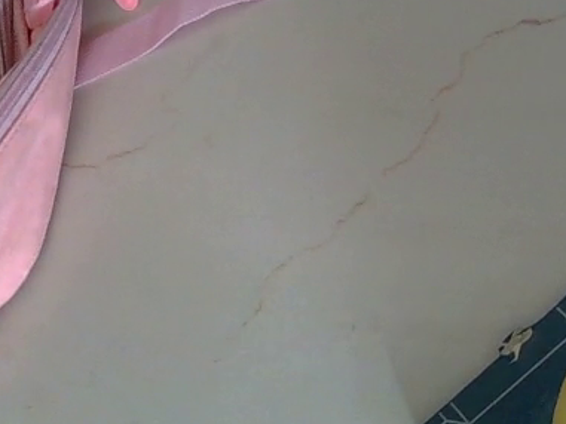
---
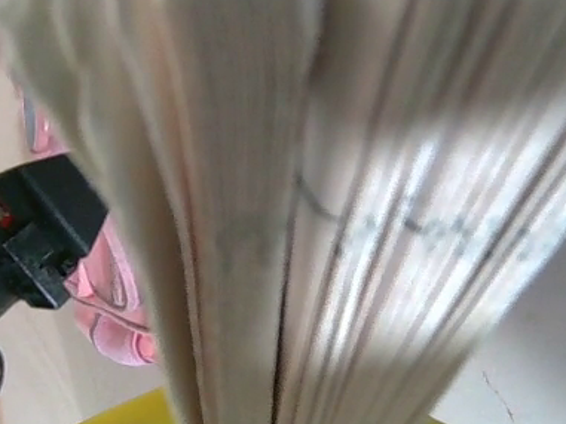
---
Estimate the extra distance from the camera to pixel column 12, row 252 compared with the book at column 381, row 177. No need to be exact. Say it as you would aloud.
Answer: Nine inches
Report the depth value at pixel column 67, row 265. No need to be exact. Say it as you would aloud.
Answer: Twelve inches
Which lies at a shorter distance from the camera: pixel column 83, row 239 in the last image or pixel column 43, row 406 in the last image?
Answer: Pixel column 83, row 239 in the last image
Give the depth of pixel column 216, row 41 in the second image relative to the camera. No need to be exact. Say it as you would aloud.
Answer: Two inches
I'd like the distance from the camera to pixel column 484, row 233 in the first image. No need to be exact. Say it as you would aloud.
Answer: Nine inches
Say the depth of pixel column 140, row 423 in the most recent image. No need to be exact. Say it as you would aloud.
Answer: Three inches
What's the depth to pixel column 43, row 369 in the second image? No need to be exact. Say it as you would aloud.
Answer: Thirty-three inches
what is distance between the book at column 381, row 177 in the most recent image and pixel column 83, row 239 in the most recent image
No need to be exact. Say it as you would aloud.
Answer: Eleven inches
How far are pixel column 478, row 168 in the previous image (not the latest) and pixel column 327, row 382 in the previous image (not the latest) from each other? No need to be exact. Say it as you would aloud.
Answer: Four inches
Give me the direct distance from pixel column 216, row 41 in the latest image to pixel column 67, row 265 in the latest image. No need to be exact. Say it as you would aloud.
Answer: Eleven inches
